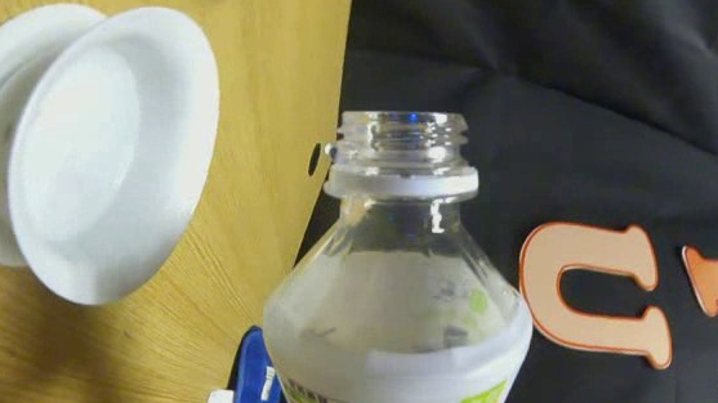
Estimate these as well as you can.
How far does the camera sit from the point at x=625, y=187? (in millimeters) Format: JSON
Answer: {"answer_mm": 690}
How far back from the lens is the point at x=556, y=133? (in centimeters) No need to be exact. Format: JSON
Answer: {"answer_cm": 73}
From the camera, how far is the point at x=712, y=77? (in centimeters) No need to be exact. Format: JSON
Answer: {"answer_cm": 67}
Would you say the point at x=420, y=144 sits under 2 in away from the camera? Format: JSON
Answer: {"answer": false}
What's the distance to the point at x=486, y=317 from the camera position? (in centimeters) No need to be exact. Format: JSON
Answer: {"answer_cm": 8}
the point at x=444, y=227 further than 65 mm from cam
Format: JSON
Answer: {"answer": true}
